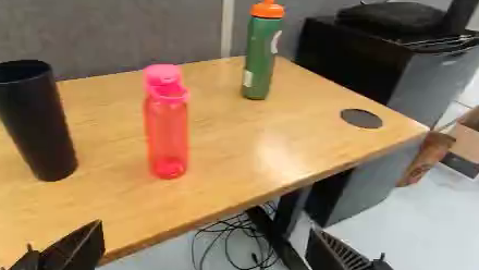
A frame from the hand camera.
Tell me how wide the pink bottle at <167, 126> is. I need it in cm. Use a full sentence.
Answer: The estimated width of the pink bottle at <167, 126> is 6.3 cm.
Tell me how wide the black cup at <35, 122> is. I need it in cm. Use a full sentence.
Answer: The estimated width of the black cup at <35, 122> is 8.1 cm.
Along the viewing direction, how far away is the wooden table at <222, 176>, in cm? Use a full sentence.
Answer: In this image, the depth of the wooden table at <222, 176> is roughly 44.7 cm.
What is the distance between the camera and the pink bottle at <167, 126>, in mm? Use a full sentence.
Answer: The z-distance from the camera to the pink bottle at <167, 126> is 368 mm.
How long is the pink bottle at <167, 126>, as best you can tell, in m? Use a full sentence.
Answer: Based on the photo, the length of the pink bottle at <167, 126> is estimated at 0.175 m.
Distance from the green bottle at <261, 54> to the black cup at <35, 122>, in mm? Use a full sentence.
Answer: In the real scene, the black cup at <35, 122> and the green bottle at <261, 54> are separated by 486 mm, point to point.
